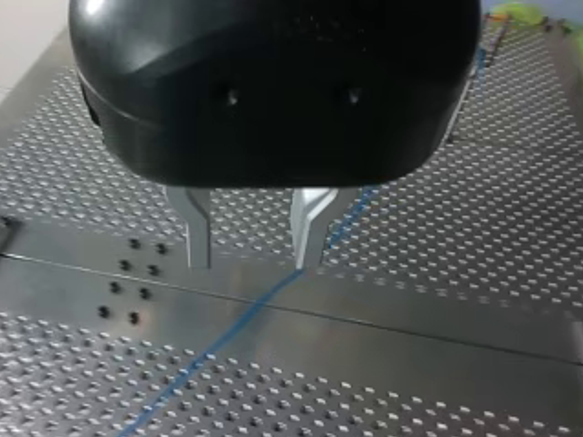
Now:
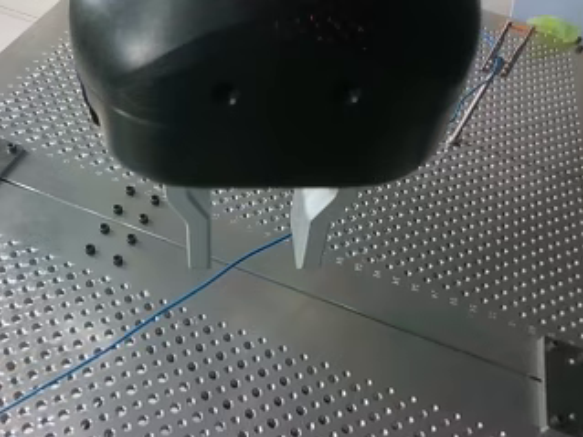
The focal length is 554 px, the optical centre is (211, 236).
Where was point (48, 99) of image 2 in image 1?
[35, 166]
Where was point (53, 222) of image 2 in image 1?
[60, 289]
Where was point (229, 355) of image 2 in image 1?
[268, 397]
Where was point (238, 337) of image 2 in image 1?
[272, 376]
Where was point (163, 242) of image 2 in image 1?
[177, 290]
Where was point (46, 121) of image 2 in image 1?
[37, 188]
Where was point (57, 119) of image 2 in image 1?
[48, 184]
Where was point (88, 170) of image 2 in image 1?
[87, 230]
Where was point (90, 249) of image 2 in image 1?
[103, 311]
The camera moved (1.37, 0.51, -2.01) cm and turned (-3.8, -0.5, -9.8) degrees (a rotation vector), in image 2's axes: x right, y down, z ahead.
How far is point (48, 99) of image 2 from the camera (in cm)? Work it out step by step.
Match in image 1: (35, 166)
Lens distortion: small
Corrected for the turn = (35, 166) rotated by (3.8, 0.5, 9.8) degrees = (56, 100)
Shift in x = 56 - 48 = 8 px, too small to triangulate
Estimated depth ≈ 68.3 cm
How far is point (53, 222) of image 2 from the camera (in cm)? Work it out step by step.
Match in image 1: (60, 289)
Lens distortion: small
Corrected for the turn = (60, 289) rotated by (3.8, 0.5, 9.8) degrees = (62, 226)
Shift in x = 62 - 53 = 9 px, too small to triangulate
Estimated depth ≈ 56.6 cm
